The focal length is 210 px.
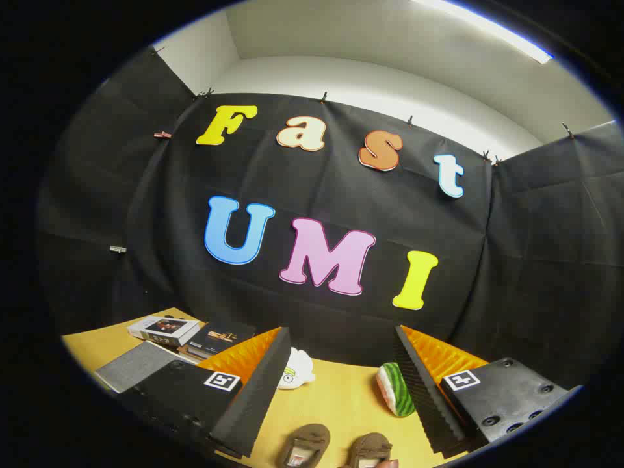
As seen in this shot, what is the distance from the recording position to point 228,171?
95.4cm

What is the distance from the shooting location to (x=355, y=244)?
89.9cm

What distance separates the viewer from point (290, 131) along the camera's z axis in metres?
0.963

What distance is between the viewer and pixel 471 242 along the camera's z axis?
0.872m

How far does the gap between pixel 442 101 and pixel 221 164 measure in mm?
1514

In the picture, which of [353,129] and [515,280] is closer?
[515,280]

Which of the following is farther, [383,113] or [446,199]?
[383,113]

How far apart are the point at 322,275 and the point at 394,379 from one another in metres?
0.560

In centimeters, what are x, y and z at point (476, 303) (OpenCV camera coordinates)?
(80.6, 40.1, 77.3)

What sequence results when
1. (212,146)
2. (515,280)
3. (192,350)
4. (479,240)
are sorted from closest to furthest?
(192,350), (515,280), (479,240), (212,146)

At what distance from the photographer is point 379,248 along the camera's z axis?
0.892 meters

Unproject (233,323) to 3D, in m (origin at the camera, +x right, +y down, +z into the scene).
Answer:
(-0.308, 0.375, 0.701)

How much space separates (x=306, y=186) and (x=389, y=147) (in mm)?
472

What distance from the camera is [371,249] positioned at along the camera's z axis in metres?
0.893

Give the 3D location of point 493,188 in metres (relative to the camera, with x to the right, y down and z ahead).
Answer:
(1.037, -0.332, 0.888)

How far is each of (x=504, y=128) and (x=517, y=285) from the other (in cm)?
147.4

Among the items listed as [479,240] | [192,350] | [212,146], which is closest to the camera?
[192,350]

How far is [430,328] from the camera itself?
33.16 inches

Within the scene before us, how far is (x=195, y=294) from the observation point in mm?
898

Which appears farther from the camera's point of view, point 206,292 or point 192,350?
point 206,292

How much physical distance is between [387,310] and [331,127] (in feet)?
3.481

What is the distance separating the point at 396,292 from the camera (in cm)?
87.2

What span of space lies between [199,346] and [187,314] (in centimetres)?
46.7
